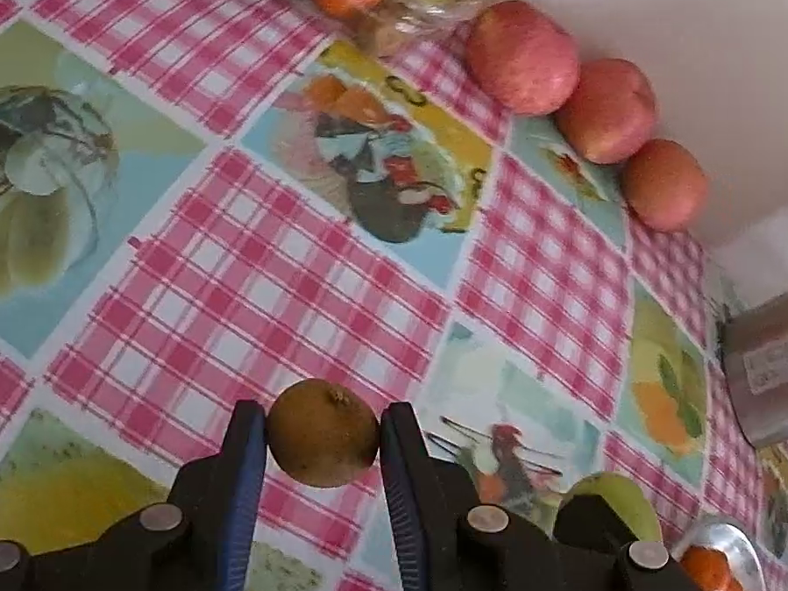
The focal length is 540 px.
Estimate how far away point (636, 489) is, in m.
0.147
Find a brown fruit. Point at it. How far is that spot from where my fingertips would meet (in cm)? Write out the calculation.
Where the fingertips would meet: at (315, 414), depth ≈ 13.1 cm
Brown fruit: at (323, 434), depth ≈ 11.3 cm
Ahead = object depth − fingertip depth = 11.3 − 13.1 = -1.8 cm
Right of the fingertips ≈ 0.2 cm
Down from the fingertips ≈ 0.0 cm
Total distance = √(ahead² + right² + down²) = √((-1.8)² + 0.2² + 0.0²) = 1.8 cm
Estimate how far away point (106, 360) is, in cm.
16.8
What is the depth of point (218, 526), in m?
0.074
